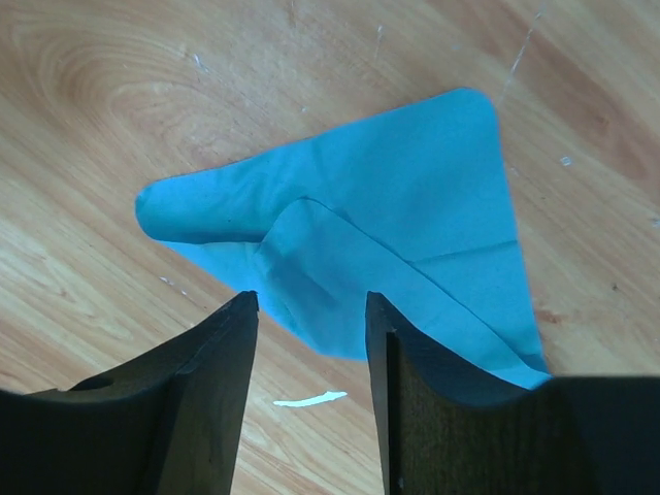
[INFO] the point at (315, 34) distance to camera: 14.0 centimeters
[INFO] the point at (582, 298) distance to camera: 16.4 centimeters
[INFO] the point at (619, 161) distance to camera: 14.5 centimeters
